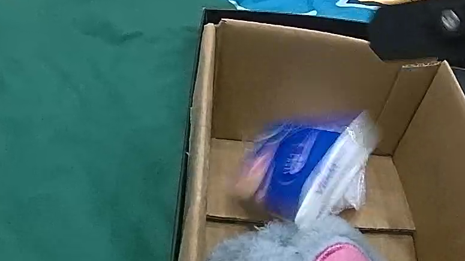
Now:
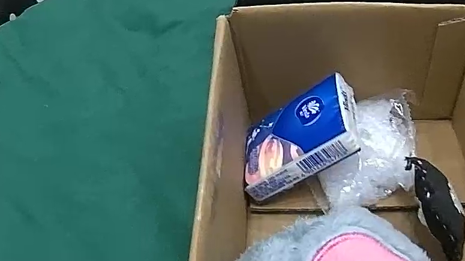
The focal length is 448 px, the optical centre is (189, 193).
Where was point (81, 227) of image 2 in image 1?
[25, 220]
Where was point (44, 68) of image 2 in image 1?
out of view
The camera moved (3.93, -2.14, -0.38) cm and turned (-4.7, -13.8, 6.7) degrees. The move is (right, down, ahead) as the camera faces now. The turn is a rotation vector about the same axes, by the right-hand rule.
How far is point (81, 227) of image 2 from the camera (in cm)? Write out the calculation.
Same point in image 1: (25, 220)
Lens distortion: too large to triangulate
Depth by eye ≈ 30.8 cm
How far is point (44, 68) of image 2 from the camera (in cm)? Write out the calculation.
Same point in image 1: out of view, so can't triangulate
Depth by eye ≈ 40.6 cm
